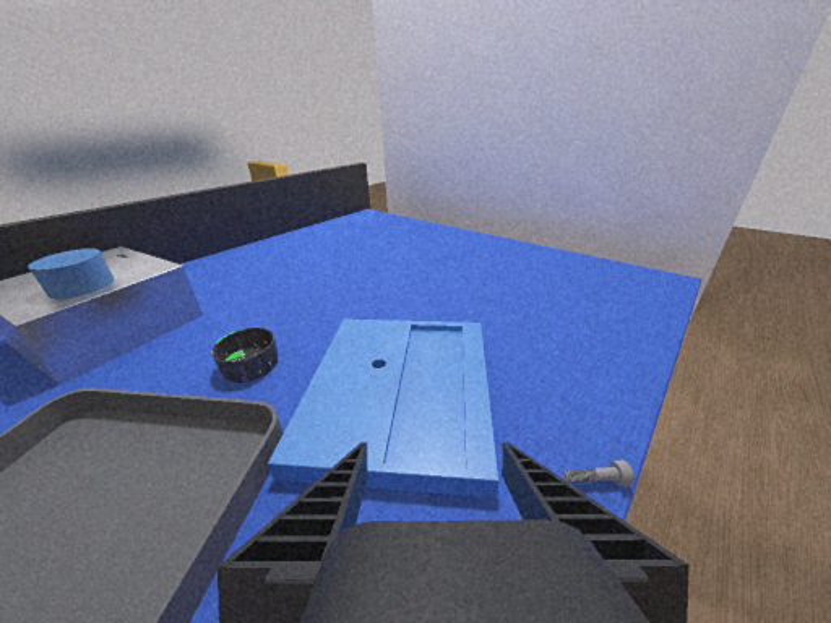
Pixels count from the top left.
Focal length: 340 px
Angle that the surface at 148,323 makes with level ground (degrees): 90
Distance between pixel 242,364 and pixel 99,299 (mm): 170
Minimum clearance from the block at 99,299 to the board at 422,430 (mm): 197
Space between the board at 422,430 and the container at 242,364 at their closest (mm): 53
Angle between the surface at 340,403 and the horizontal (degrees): 0
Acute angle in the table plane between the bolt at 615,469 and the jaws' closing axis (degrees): 3
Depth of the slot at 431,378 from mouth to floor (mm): 7
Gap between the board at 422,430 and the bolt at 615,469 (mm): 45
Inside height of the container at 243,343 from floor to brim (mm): 22
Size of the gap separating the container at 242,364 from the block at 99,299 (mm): 112
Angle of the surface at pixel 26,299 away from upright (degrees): 90
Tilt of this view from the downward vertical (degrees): 59
